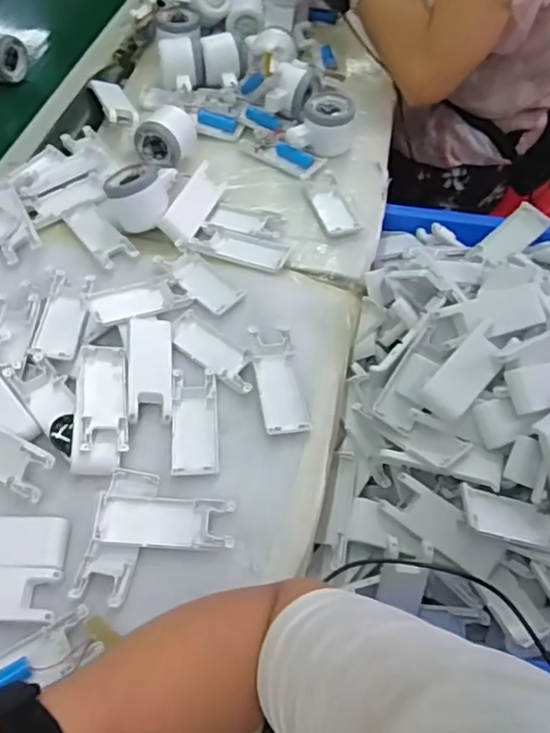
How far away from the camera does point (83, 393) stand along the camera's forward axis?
20.45 inches

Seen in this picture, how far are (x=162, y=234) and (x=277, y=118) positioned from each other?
9.34 inches

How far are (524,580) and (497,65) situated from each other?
63.6cm

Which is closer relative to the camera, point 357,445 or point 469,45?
point 357,445

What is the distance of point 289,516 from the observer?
18.98 inches

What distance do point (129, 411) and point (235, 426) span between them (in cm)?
9.1

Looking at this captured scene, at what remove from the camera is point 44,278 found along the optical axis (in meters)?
0.606

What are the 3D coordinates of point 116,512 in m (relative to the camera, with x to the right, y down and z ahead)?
(-0.123, 0.114, 0.464)

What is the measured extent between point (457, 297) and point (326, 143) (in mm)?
270

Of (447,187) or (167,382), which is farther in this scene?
(447,187)

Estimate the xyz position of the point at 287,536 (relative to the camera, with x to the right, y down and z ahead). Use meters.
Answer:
(0.009, 0.134, 0.476)

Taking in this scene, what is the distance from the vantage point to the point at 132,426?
51.4 cm

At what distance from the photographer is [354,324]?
617 millimetres

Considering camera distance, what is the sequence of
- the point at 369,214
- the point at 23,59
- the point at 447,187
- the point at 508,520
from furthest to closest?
the point at 447,187 > the point at 23,59 > the point at 369,214 > the point at 508,520

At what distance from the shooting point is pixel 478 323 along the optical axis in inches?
21.46

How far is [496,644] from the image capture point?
0.515 metres

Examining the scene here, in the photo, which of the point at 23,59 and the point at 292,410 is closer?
the point at 292,410

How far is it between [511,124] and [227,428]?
2.197 feet

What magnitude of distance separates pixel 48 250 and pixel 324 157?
1.090 ft

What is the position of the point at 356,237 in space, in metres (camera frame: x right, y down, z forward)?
(0.087, -0.138, 0.679)

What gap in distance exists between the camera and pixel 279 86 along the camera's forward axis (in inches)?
29.24

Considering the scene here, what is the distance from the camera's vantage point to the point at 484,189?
3.283ft

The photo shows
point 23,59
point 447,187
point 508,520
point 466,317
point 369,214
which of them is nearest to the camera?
point 508,520
